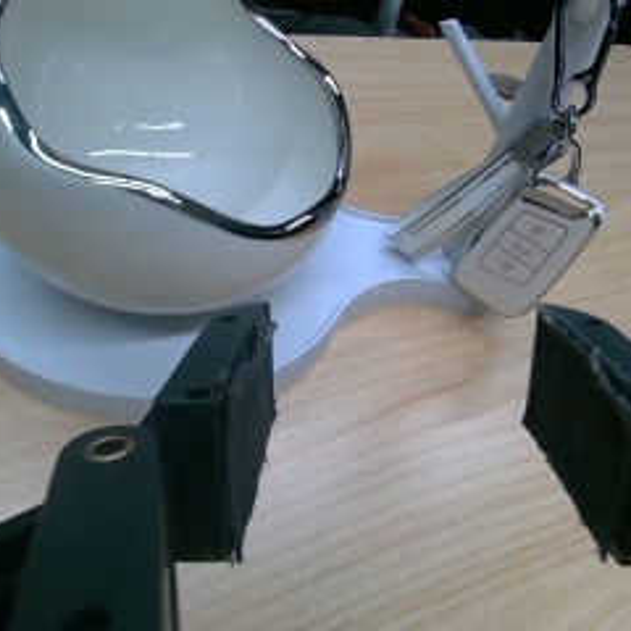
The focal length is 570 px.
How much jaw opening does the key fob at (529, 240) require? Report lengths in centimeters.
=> Around 3.6cm
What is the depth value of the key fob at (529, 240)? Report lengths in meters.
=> Around 0.237m
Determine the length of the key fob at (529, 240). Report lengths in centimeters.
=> Around 6.5cm
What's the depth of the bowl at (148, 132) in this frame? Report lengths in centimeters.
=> Around 24.1cm
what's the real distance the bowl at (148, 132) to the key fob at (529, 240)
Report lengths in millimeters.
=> Around 167mm
